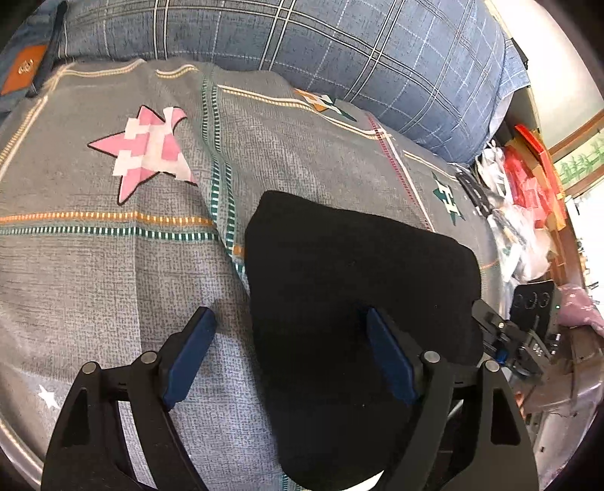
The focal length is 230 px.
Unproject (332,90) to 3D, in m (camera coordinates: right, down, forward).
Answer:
(0.064, -0.254, 0.305)

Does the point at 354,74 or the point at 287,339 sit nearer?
the point at 287,339

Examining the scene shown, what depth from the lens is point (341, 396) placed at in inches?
4.39

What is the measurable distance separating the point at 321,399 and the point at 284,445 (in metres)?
0.04

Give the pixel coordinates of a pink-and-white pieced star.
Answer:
(145,155)

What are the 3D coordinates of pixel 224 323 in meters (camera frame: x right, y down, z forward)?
(-0.037, 0.040, 0.116)

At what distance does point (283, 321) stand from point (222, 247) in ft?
0.18

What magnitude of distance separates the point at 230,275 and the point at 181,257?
0.03 metres

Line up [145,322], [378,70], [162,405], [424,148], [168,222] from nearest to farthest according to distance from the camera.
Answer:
[162,405], [145,322], [168,222], [378,70], [424,148]

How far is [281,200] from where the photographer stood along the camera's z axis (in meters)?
0.15

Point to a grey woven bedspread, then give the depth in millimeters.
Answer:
(113,272), 98 millimeters

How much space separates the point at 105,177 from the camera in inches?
4.28

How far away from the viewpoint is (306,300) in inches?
5.01

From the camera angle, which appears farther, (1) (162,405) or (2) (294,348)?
(2) (294,348)

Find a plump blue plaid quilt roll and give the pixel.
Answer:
(340, 49)

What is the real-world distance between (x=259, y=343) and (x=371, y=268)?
0.281 ft

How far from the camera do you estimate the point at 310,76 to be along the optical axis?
0.28 metres

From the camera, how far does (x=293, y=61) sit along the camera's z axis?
0.25 metres

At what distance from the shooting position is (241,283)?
0.13 metres

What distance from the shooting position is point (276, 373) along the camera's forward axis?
0.11 metres
